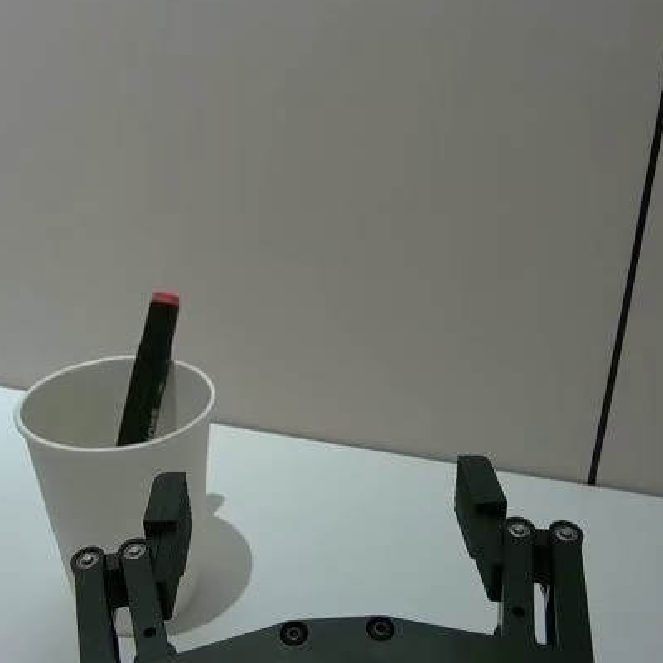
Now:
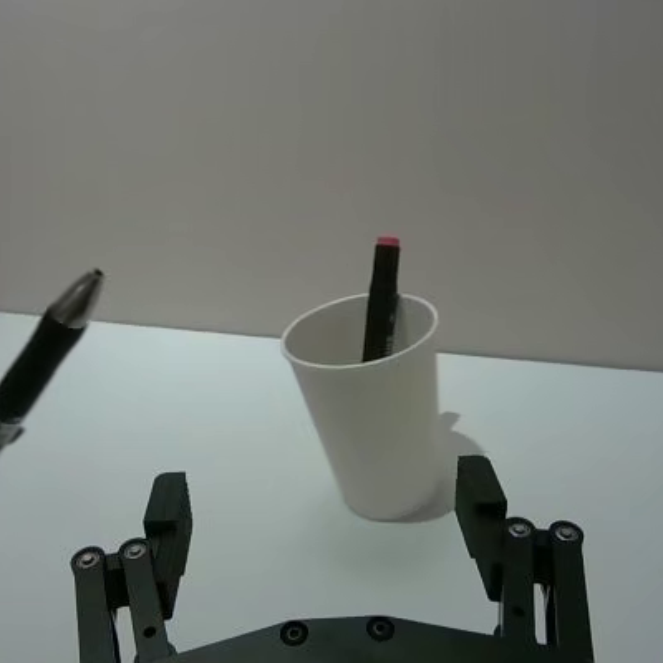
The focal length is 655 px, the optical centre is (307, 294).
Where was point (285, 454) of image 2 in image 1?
[9, 544]
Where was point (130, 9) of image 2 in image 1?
out of view
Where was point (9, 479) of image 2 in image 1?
out of view
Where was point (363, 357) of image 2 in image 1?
[120, 435]
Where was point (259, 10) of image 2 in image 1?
[45, 12]
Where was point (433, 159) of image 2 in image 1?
[224, 214]
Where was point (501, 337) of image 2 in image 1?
[275, 411]
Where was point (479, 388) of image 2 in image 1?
[248, 468]
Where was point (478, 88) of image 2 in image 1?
[280, 147]
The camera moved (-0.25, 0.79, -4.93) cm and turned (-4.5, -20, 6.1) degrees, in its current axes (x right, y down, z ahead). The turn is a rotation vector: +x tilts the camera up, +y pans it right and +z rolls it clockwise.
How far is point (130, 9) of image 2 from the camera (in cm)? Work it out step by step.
In image 1: out of view, so can't triangulate
Depth ~ 54.7 cm
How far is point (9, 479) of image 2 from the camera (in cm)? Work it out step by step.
In image 1: out of view, so can't triangulate
Depth ~ 52.3 cm
